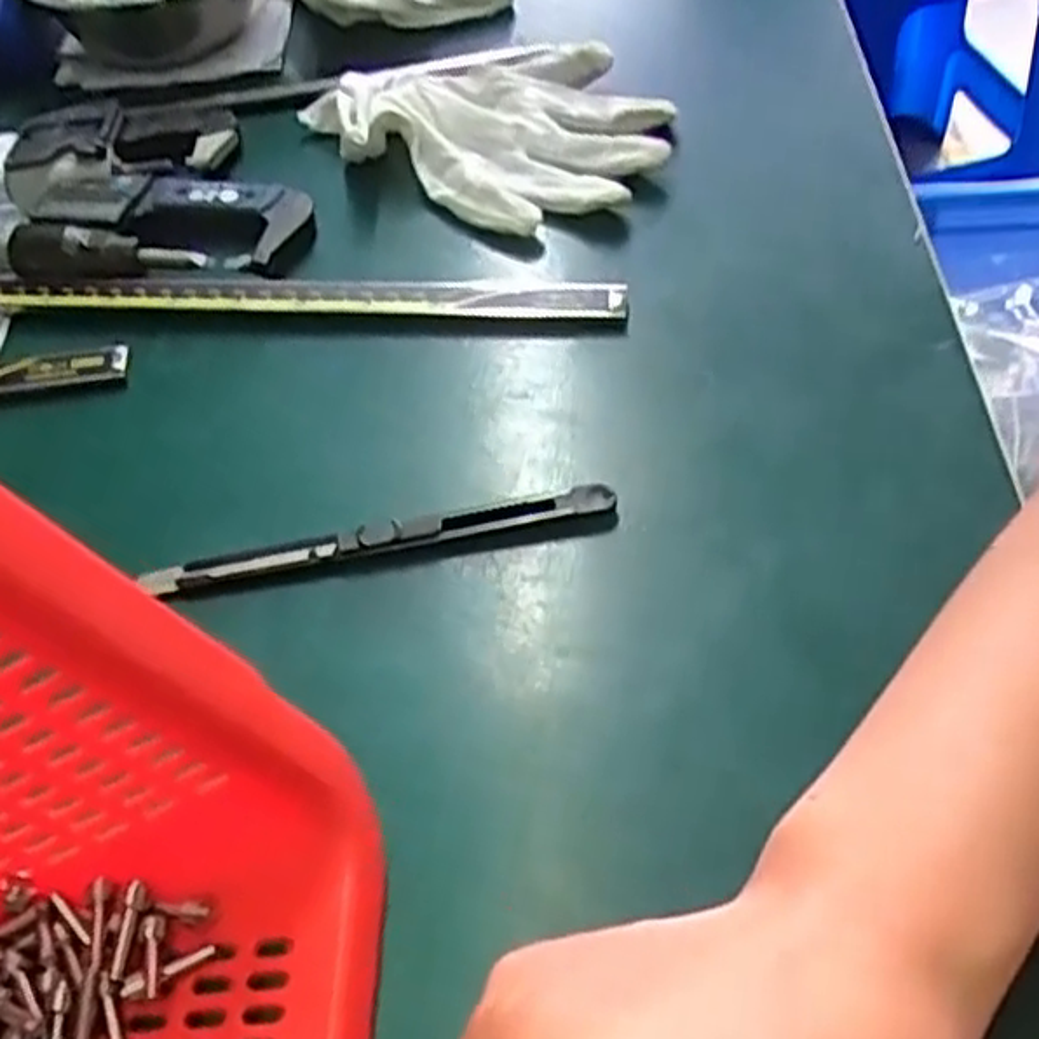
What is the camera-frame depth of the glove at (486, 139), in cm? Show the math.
Opposite edges: (340, 155), (676, 109)
Physical size across the view ~ 14.5 cm
Size in the image = sqrt((676 - 340)**2 + (155 - 109)**2) = 339 px
Focal length ~ 1100 px
Distance from the camera = focal length * physical size / size in the image = 1100 * 14.5 / 339 = 47.1 cm
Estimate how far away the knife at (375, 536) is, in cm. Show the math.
Opposite edges: (140, 587), (616, 493)
Physical size across the view ~ 15.1 cm
Size in the image = sqrt((616 - 140)**2 + (587 - 493)**2) = 485 px
Distance from the camera = focal length * physical size / size in the image = 1100 * 15.1 / 485 = 34.2 cm
